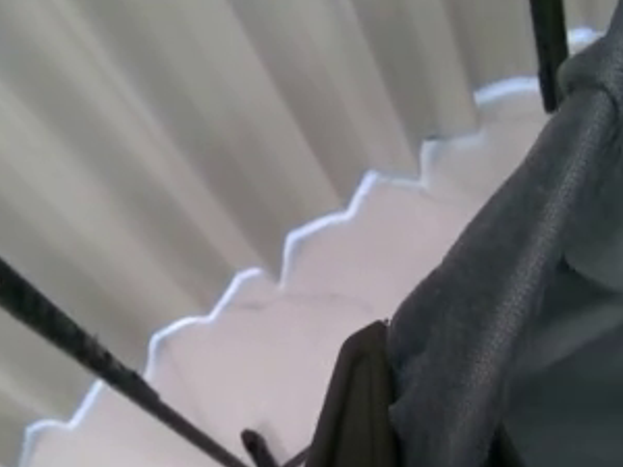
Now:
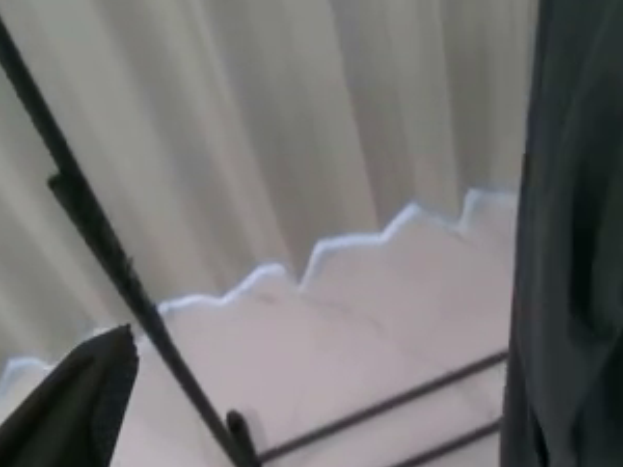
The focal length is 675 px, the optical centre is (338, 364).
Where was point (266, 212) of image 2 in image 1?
[228, 223]
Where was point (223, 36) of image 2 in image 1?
[132, 68]
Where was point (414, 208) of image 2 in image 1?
[373, 175]
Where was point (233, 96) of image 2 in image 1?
[161, 123]
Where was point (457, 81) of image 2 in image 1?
[380, 43]
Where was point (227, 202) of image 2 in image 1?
[186, 224]
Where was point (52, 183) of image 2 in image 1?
out of view
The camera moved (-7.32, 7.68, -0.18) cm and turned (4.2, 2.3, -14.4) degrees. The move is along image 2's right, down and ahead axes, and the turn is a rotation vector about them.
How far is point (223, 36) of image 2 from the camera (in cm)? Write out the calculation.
Same point in image 1: (132, 68)
Lens distortion: small
With the camera's turn undone = (132, 68) rotated by (-4.2, -2.3, 14.4) degrees = (182, 78)
Parallax in y = 78 − 36 = 42 px
Pixels from centre = 78 − 364 = -286 px
Depth = (focal length × move down − pixels from centre × move ahead) / parallax = (675 × 7.68 − (-286) × (-0.18)) / 42 = (5184 − 51.48) / 42 = 5132.52 / 42 = 122.2 cm
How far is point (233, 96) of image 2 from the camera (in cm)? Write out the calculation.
Same point in image 1: (161, 123)
Lens distortion: small
With the camera's turn undone = (161, 123) rotated by (-4.2, -2.3, 14.4) degrees = (196, 136)
Parallax in y = 136 − 96 = 40 px
Pixels from centre = 136 − 364 = -228 px
Depth = (focal length × move down − pixels from centre × move ahead) / parallax = (675 × 7.68 − (-228) × (-0.18)) / 40 = (5184 − 41.04) / 40 = 5142.96 / 40 = 128.6 cm
